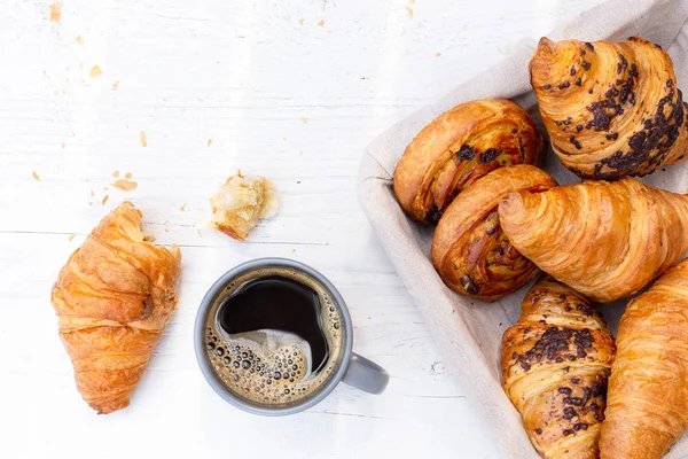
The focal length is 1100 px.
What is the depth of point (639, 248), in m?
0.584
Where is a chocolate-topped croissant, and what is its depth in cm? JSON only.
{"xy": [610, 106], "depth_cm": 57.9}
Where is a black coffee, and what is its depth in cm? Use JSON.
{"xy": [274, 336], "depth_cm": 65.0}
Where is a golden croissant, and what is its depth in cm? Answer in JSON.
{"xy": [114, 308], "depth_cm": 65.3}
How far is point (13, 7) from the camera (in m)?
0.703
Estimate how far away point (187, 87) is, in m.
0.699
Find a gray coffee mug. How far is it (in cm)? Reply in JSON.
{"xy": [343, 368], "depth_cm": 61.3}
